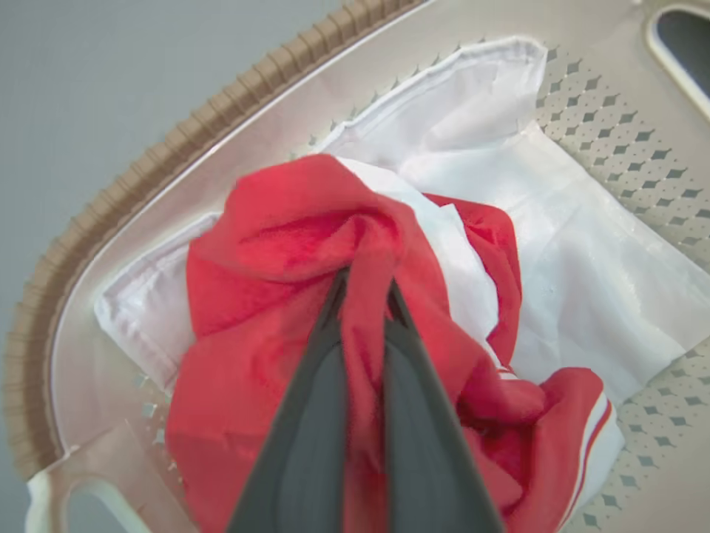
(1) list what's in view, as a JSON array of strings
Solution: ["laundry basket", "red cloth", "white cloth", "gripper fingers"]
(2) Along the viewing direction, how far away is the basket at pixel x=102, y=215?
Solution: Its depth is about 5.7 inches.
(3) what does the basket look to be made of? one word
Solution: Plastic
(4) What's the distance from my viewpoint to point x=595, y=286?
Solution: The camera is 8.1 inches from point x=595, y=286.
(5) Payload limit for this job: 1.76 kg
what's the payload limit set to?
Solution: The payload limit is 1.76 kg.
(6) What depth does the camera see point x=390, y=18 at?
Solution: Around 7.1 inches.
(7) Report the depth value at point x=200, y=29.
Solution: Its depth is about 11.9 inches.
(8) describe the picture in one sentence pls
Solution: A gripper is holding up part of a red garment over a pale perforated basket that also has white fabric in it.
